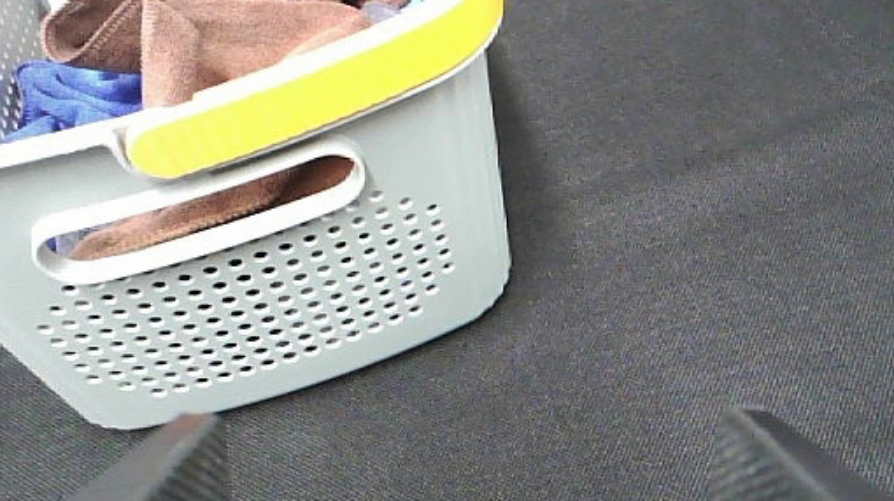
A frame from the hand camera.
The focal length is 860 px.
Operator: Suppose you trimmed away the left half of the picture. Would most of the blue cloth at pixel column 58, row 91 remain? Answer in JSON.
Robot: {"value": "no"}
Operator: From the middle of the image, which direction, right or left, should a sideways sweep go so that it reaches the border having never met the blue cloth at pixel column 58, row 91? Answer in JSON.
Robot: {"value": "right"}
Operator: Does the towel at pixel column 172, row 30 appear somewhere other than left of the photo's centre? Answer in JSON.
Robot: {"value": "no"}
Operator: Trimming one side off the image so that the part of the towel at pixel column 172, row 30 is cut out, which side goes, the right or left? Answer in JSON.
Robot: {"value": "left"}
